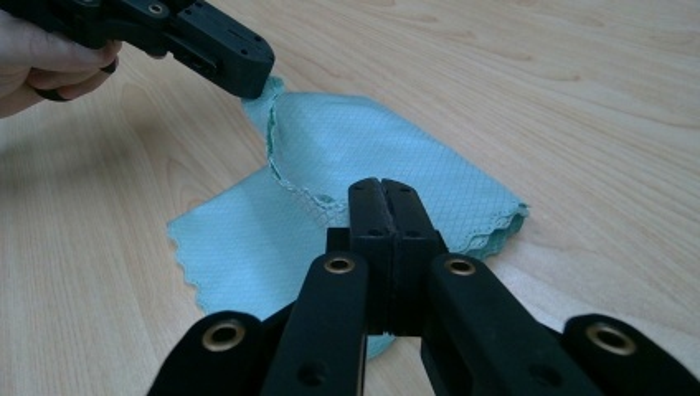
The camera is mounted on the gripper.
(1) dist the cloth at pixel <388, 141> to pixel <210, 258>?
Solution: ~10.8 centimetres.
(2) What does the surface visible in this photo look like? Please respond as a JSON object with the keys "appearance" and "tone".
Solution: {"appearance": "wood grain", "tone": "light"}
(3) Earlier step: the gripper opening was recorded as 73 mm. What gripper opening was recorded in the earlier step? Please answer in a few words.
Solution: 73 mm
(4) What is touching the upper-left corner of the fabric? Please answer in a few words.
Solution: The tip of a black gripper
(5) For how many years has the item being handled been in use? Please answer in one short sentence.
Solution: The photo does not show how long the item has been in use, so I cannot tell.
